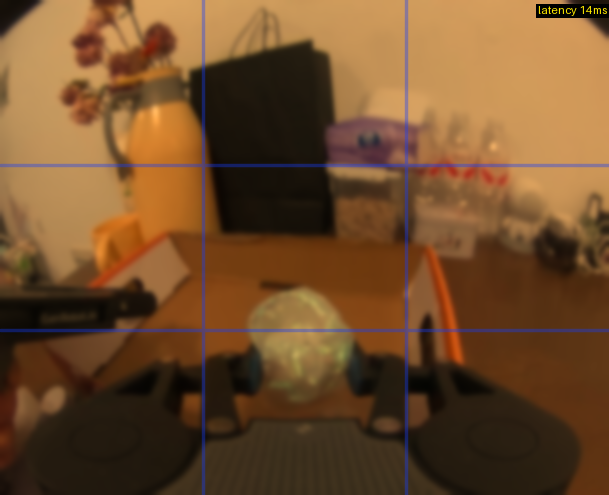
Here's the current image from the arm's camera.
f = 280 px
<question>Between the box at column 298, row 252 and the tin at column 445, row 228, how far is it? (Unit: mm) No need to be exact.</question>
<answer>230 millimetres</answer>
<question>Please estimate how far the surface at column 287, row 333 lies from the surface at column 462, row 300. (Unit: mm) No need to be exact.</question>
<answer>268 millimetres</answer>
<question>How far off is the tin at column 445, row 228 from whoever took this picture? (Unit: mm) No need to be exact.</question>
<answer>380 millimetres</answer>
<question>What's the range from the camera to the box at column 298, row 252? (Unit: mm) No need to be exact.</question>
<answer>314 millimetres</answer>
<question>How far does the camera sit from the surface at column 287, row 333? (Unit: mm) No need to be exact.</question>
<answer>122 millimetres</answer>
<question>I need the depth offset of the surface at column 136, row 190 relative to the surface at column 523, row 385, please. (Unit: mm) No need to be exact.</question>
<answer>175 millimetres</answer>
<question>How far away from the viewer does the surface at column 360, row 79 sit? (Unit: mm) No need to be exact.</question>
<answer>414 millimetres</answer>
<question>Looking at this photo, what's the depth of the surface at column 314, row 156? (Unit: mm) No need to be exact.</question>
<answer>406 millimetres</answer>
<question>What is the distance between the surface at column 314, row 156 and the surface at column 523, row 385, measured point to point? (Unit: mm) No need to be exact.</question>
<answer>402 millimetres</answer>
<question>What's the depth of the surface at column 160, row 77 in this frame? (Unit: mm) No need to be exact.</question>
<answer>298 millimetres</answer>
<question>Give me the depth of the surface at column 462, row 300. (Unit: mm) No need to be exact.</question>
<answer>304 millimetres</answer>
